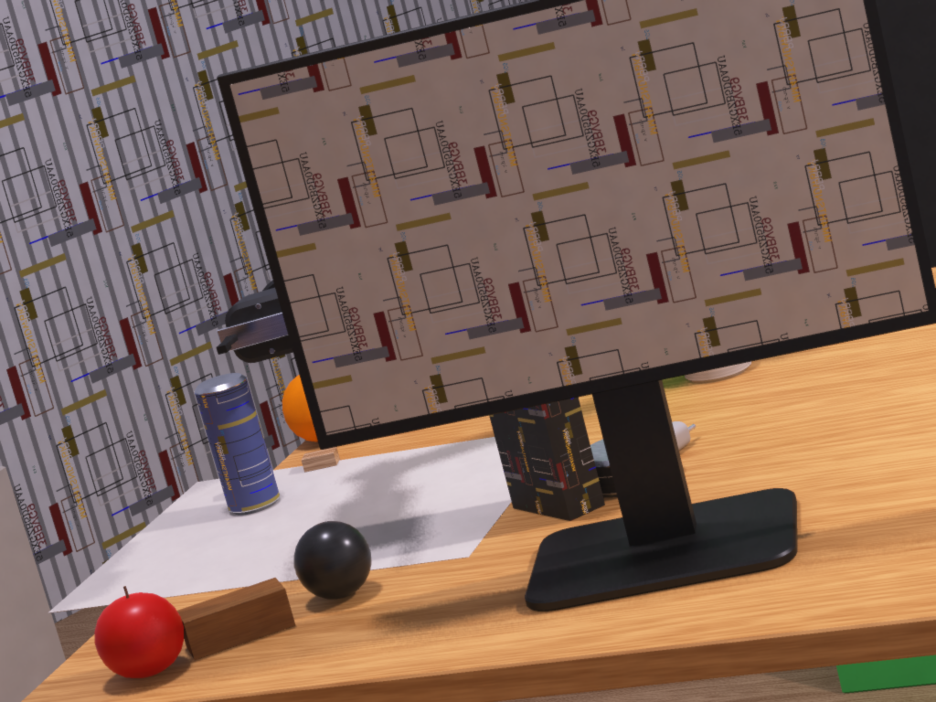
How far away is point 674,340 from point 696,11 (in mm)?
261

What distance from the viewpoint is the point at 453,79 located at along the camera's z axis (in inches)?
72.16

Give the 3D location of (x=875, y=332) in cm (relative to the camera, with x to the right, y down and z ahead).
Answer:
(31.9, -1.5, 184.4)

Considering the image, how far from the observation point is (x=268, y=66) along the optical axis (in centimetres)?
185.0

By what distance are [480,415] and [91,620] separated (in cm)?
307.1

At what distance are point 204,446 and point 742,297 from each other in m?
3.410

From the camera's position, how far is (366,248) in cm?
187.9

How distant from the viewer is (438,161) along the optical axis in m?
1.852

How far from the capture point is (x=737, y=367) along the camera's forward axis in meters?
2.370

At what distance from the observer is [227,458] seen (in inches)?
91.17

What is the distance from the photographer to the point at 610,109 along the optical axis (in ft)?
5.982

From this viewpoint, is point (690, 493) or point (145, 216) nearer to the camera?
point (690, 493)

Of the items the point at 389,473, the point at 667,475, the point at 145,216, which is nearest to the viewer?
the point at 667,475

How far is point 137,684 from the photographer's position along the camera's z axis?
193.5 centimetres

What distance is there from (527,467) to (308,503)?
12.35 inches

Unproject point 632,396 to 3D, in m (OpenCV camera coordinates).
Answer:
(0.132, 0.036, 1.894)
